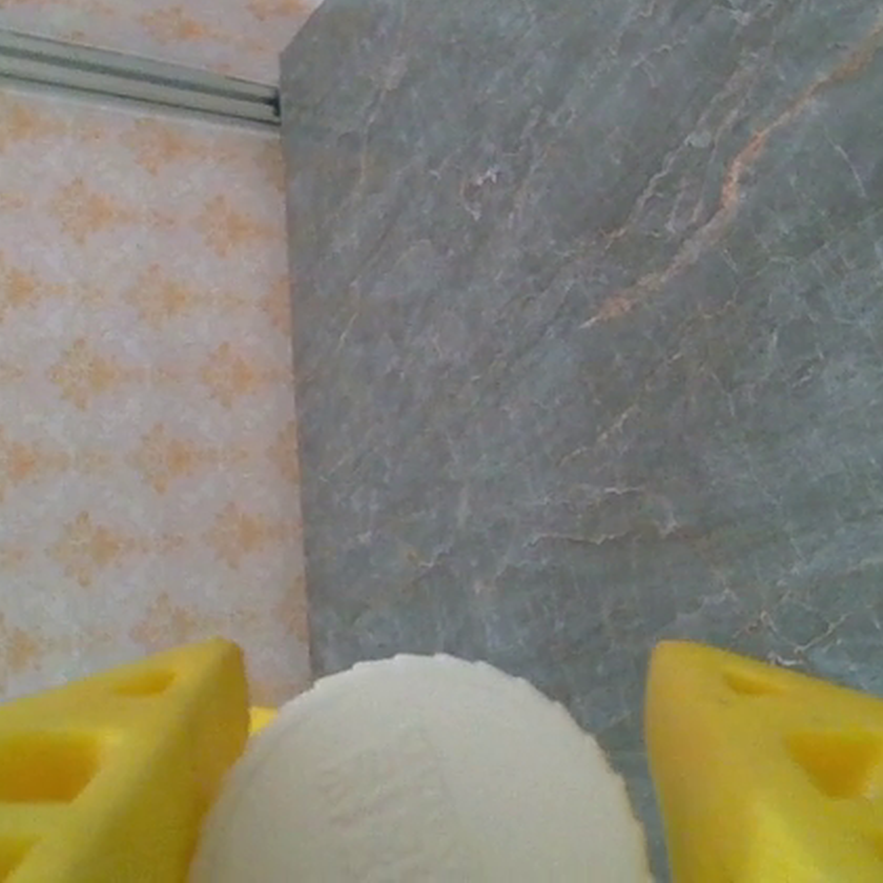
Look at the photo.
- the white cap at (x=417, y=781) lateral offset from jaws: 3 mm left
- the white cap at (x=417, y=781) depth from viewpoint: 74 mm
